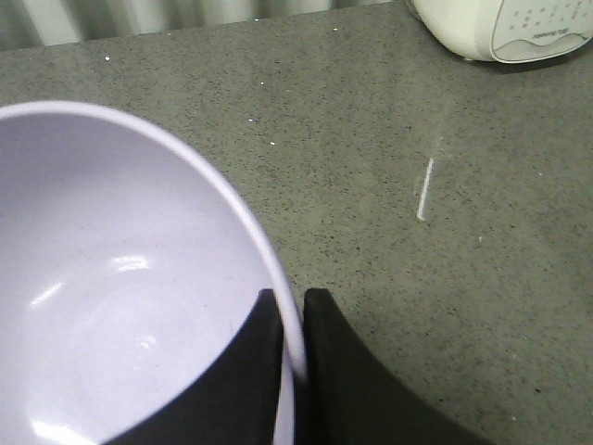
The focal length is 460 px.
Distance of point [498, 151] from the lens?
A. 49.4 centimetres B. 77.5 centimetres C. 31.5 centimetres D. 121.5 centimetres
A
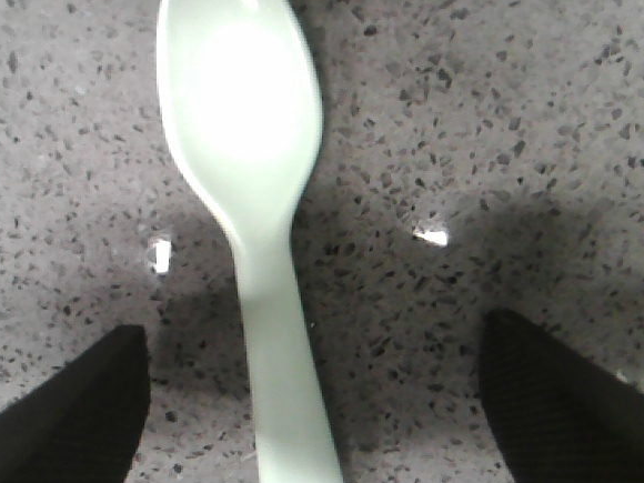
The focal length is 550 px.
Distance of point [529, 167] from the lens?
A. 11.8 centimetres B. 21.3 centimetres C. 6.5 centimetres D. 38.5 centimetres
A
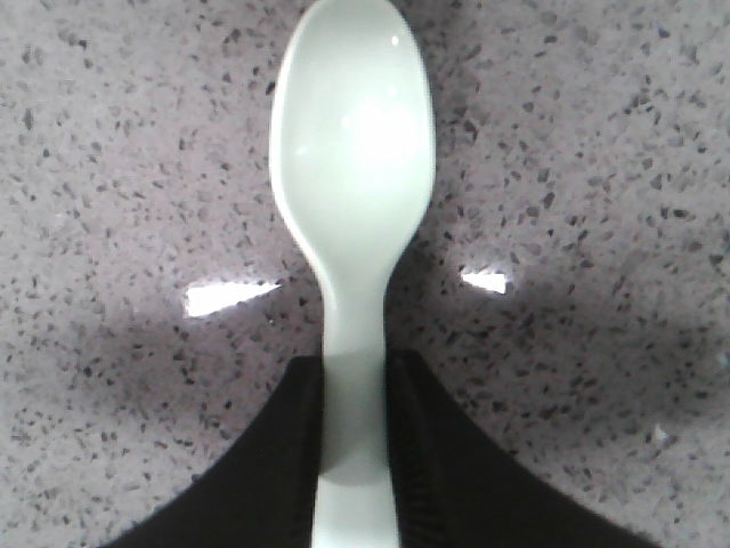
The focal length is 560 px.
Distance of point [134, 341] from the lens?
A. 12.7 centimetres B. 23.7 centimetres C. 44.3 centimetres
A
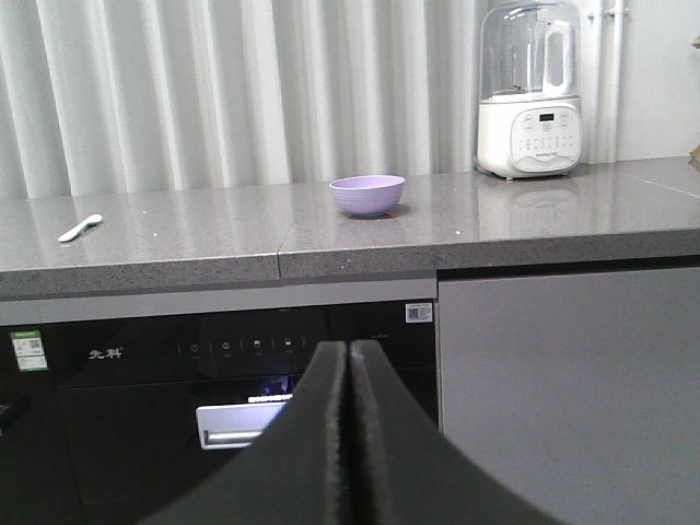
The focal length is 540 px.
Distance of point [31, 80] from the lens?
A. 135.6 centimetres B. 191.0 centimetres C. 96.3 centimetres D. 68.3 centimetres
A
